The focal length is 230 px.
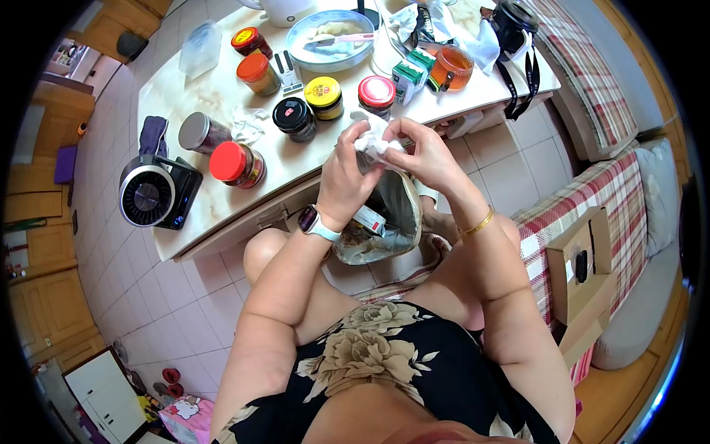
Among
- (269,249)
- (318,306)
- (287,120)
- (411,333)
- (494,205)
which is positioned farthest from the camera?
(494,205)

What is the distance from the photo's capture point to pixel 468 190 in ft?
0.890

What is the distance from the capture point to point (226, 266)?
35.99 inches

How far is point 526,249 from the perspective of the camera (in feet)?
1.600

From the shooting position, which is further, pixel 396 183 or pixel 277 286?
pixel 396 183

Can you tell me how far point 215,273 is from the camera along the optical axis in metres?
0.919

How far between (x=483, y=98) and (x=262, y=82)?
1.690 ft

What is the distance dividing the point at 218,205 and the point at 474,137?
3.152 ft

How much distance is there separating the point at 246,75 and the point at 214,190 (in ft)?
0.890

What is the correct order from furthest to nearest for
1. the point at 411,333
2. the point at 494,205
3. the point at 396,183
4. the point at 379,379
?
the point at 494,205 > the point at 396,183 > the point at 411,333 > the point at 379,379

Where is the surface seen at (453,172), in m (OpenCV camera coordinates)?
(0.132, -0.082, 0.268)

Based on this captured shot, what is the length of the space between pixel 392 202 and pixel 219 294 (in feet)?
2.930

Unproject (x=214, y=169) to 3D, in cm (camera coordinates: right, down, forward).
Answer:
(-24.9, -11.9, 34.2)

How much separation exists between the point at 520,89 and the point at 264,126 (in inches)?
26.57

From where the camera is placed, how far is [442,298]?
43.8cm

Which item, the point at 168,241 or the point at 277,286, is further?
the point at 168,241

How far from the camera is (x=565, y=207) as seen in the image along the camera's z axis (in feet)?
1.581

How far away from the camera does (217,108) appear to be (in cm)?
43.9

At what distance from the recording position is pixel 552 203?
53.1cm

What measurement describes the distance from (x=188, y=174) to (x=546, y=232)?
37.82 inches

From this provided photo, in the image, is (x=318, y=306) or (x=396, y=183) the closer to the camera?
(x=318, y=306)

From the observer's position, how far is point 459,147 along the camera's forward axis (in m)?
0.807

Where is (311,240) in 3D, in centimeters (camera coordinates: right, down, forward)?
(-6.2, 0.8, 33.5)
